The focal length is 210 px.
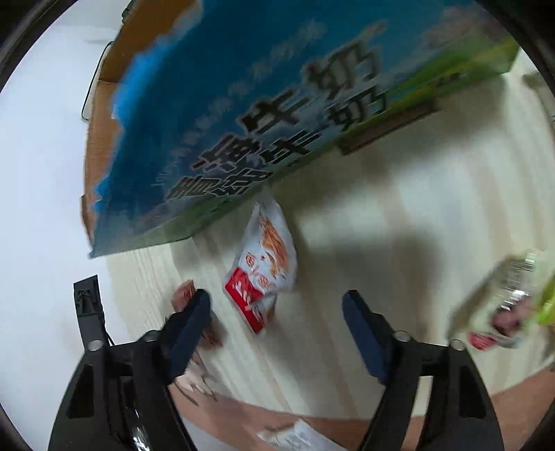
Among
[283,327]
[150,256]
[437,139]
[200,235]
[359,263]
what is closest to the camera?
[437,139]

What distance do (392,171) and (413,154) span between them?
18mm

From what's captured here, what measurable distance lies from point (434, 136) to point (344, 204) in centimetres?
7.8

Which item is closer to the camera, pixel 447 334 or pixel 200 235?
pixel 447 334

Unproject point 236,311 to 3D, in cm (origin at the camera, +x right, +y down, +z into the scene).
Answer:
(-4.4, 8.2, 22.1)

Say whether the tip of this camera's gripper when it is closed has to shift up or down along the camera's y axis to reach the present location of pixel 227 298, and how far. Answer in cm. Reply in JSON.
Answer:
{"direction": "down", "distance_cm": 3.3}

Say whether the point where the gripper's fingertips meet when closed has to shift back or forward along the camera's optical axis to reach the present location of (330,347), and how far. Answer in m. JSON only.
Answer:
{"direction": "forward", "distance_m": 0.033}

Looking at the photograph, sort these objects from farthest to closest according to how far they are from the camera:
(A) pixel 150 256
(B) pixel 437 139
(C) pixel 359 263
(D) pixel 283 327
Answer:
(A) pixel 150 256 → (D) pixel 283 327 → (C) pixel 359 263 → (B) pixel 437 139

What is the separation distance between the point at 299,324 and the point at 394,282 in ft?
0.295

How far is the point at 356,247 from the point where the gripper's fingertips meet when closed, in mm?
60

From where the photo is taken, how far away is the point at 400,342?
0.067 meters

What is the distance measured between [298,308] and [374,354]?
0.348 feet

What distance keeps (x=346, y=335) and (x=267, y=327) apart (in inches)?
3.10

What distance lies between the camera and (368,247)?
0.433 feet

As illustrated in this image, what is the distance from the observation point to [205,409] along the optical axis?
13.83 inches

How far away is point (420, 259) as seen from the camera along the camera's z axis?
0.369ft

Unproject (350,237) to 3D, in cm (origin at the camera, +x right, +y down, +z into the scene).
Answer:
(4.8, 0.1, 13.8)

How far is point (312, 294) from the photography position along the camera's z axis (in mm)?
164

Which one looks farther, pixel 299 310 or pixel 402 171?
pixel 299 310

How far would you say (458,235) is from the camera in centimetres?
9.6

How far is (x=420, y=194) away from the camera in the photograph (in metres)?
0.107

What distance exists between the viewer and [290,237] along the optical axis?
0.157 m

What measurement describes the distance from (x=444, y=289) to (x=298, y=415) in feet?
0.760

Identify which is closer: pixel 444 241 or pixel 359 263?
pixel 444 241

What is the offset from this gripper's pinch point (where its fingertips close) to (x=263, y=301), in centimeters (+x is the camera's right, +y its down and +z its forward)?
(-1.3, 2.2, 5.6)

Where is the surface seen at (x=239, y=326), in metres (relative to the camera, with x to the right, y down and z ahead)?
(-0.042, 0.102, 0.223)

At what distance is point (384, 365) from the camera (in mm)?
62
